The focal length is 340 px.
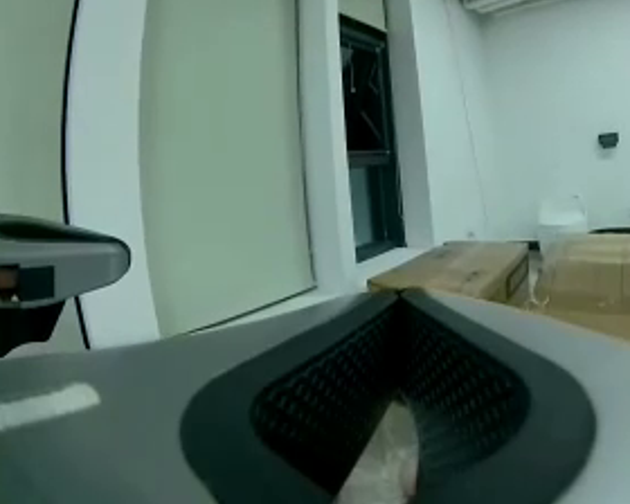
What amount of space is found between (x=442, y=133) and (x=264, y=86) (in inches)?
50.22

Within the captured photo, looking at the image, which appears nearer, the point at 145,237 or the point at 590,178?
the point at 145,237

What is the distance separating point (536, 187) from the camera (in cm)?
259.6

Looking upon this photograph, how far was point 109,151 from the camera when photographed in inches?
36.92

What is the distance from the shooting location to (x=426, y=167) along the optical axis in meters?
1.99

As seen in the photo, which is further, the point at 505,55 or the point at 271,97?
the point at 505,55

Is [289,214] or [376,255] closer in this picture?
[289,214]

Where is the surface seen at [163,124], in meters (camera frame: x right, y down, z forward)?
(-0.563, -0.418, 1.168)

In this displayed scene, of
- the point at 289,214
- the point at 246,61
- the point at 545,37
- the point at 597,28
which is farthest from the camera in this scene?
the point at 545,37

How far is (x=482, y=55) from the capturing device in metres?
2.49

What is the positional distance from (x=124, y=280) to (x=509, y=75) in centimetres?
319.0

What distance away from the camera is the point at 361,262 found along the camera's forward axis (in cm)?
205.0

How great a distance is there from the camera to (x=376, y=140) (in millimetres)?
2154

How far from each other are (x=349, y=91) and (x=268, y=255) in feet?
3.93

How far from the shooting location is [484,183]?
252.1 cm

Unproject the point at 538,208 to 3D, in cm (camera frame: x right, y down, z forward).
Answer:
(196.8, -28.3, 262.5)

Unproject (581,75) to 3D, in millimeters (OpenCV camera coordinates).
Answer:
(2232, -1363, 2011)

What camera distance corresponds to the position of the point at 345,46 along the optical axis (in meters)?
1.85

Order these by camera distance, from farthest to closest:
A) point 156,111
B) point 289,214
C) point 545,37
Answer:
1. point 545,37
2. point 289,214
3. point 156,111

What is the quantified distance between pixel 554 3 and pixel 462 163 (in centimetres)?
183.3

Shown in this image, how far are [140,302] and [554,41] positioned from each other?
3.37 metres

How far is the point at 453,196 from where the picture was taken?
7.222ft

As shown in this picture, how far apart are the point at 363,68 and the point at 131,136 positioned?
5.304 feet
